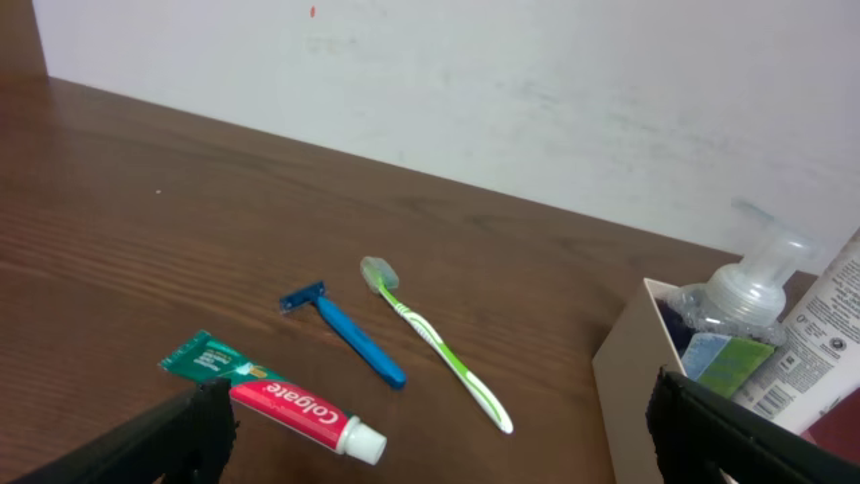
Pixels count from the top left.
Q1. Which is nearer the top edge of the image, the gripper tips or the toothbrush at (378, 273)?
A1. The toothbrush at (378, 273)

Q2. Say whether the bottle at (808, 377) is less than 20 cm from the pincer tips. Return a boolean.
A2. False

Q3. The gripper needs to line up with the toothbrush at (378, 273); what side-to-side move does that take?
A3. 4.8 cm to the left

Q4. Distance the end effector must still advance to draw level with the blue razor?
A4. 22.0 cm

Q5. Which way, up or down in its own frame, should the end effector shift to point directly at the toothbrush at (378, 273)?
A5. Down

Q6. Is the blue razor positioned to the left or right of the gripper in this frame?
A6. Left

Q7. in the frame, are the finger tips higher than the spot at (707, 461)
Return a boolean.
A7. True

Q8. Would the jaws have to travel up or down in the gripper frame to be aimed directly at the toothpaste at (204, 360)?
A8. Down

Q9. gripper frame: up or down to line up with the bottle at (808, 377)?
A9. Down

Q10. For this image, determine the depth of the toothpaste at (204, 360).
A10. 26.9 cm

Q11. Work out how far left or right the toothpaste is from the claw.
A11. 14.2 cm to the left

